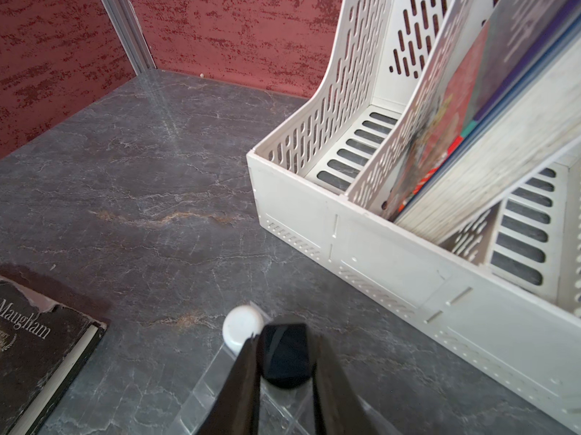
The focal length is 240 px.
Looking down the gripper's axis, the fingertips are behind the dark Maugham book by 0.057 meters.
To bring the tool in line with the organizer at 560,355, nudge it right.
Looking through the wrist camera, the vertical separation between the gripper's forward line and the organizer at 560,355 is 0.026 meters down.
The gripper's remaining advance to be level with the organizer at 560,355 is 0.017 meters.
